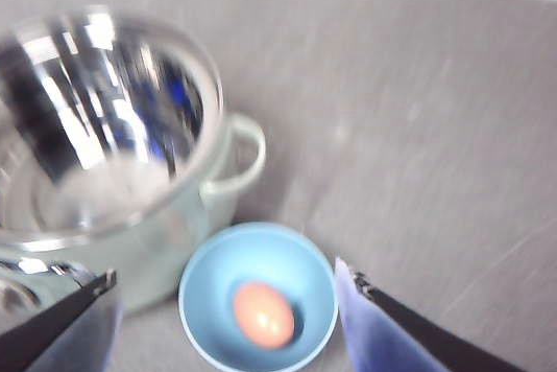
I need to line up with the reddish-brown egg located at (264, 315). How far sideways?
right by 2.6 cm
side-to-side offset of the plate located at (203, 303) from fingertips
left by 2.2 cm
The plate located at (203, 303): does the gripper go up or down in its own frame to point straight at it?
down
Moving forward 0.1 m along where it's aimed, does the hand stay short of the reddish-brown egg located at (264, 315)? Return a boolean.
true
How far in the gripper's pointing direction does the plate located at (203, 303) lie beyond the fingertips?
20.5 cm
